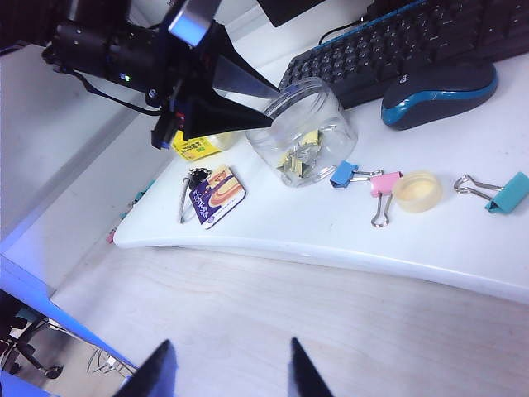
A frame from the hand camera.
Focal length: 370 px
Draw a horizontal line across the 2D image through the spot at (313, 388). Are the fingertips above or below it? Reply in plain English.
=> The fingertips appear above the spot at (313, 388) in the 2D image.
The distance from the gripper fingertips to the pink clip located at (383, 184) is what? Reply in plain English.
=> The pink clip located at (383, 184) is located 24.0 cm from the end effector's fingertips.
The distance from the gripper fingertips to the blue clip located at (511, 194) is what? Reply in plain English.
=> The blue clip located at (511, 194) is located 20.5 cm from the end effector's fingertips.
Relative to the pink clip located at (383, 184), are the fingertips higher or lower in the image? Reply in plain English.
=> The fingertips are lower in the image.
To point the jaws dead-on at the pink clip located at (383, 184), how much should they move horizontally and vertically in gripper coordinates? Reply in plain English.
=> To line the gripper up with the pink clip located at (383, 184) in its own frame, it should move 9.8 cm to the right and 7.0 cm down.
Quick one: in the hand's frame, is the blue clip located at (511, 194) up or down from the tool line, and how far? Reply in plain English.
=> In the end effector's frame, the vertical correction needed to align with the blue clip located at (511, 194) is 3.5 cm down.
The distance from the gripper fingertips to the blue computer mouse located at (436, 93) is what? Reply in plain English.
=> The blue computer mouse located at (436, 93) is located 29.1 cm from the end effector's fingertips.
